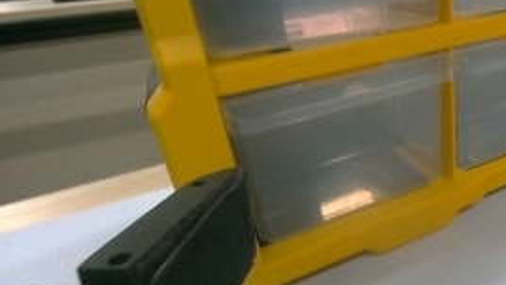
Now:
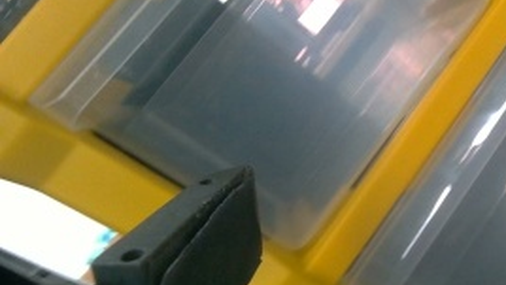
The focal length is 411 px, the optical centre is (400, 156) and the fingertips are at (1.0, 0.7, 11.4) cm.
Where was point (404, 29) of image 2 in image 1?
[366, 3]
